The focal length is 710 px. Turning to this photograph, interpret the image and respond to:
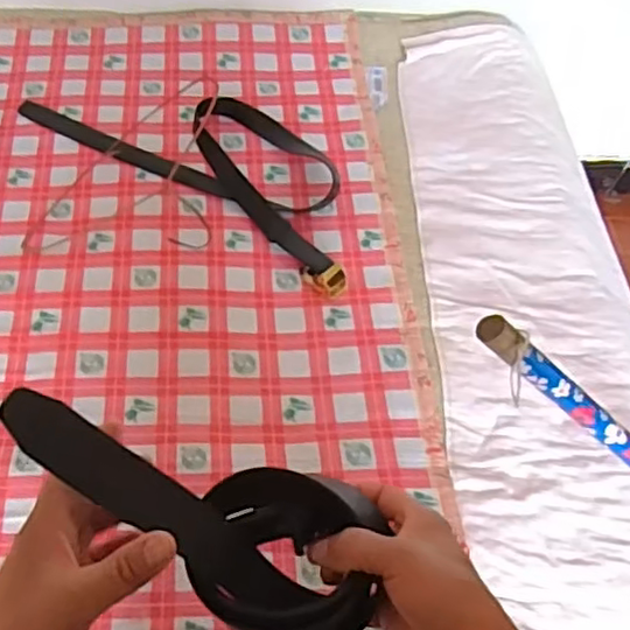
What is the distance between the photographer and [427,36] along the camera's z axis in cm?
130.7

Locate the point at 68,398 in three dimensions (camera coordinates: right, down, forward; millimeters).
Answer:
(-312, 106, 876)

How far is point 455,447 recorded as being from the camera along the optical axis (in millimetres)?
896

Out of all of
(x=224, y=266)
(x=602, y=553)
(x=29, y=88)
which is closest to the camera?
(x=602, y=553)

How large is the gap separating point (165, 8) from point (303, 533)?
1104mm

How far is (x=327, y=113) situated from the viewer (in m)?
1.182

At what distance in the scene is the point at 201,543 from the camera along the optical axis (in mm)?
405

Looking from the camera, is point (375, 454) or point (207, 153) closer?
point (375, 454)

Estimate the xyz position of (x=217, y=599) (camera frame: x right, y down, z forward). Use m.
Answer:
(-0.055, 0.159, 0.400)

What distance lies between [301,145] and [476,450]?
0.532 metres

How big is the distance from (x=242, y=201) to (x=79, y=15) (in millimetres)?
512

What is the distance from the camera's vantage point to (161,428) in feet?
2.832

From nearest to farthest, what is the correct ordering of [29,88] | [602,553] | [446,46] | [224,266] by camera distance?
1. [602,553]
2. [224,266]
3. [29,88]
4. [446,46]

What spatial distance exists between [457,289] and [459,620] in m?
0.702

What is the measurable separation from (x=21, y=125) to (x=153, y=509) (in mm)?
899

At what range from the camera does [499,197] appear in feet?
3.624

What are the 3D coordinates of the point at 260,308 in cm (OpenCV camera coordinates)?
(-7.6, -0.9, 97.6)

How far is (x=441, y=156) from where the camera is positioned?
115.0 cm

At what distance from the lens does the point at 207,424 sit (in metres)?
0.876

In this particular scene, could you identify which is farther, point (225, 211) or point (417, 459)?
point (225, 211)

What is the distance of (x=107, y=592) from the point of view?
0.331 metres

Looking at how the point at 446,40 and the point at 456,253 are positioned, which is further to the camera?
the point at 446,40

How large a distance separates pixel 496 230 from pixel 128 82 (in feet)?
2.114
